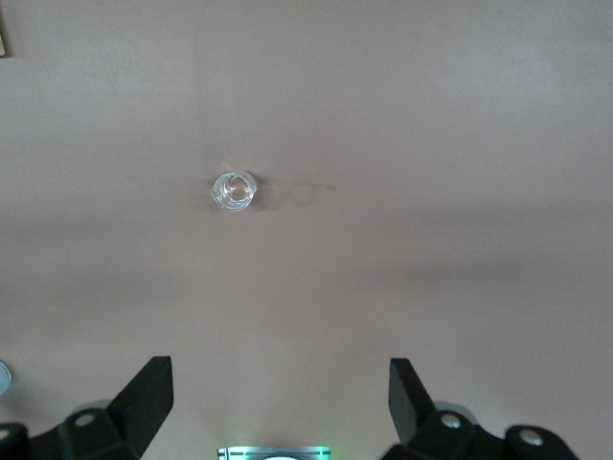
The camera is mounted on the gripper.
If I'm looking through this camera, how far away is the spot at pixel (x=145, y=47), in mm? 467
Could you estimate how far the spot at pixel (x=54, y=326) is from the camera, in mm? 577
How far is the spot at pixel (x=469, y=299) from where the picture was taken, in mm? 566
